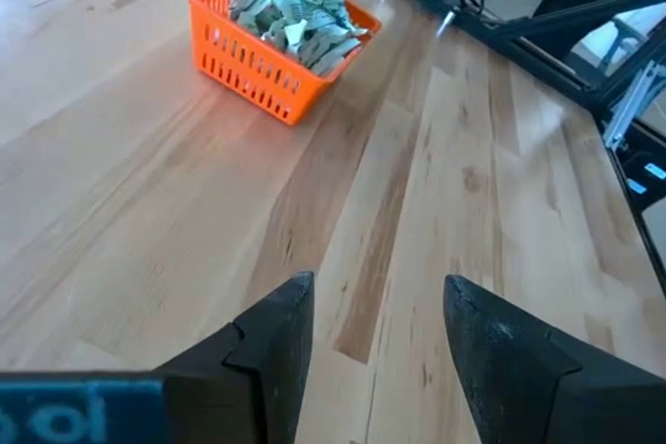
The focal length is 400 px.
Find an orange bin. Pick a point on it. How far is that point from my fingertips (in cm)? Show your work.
Where the fingertips would meet: at (386, 297), depth ≈ 11.0 cm
Orange bin: at (235, 57), depth ≈ 28.1 cm
Ahead = object depth - fingertip depth = 28.1 - 11.0 = 17.1 cm
Right of the fingertips ≈ -9.0 cm
Down from the fingertips ≈ -13.9 cm
Total distance = √(ahead² + right² + down²) = √(17.1² + (-9.0)² + (-13.9)²) = 23.8 cm
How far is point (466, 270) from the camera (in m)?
0.305
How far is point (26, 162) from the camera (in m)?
0.204
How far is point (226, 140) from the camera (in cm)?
27.5
